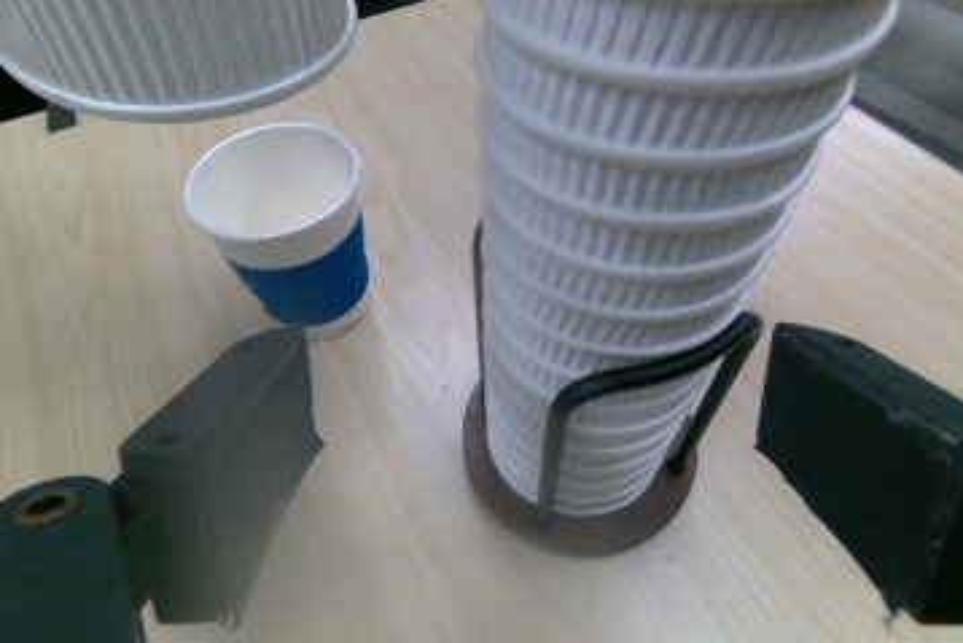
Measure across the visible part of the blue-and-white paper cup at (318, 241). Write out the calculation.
Physical span: about 10.3 cm
Opposite edges: (235, 137), (366, 301)
Apparent span = sqrt((366 - 235)^2 + (301 - 137)^2) = 210 px
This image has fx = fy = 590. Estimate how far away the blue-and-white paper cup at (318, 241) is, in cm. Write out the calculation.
Depth = focal length * physical span / apparent span = 590 * 10.3 / 210 = 28.9 cm
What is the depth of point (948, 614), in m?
0.067
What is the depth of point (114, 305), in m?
0.341
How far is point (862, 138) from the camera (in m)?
0.405
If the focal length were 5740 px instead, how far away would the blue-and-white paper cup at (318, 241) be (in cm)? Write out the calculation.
Depth = focal length * physical span / apparent span = 5740 * 10.3 / 210 = 281.5 cm
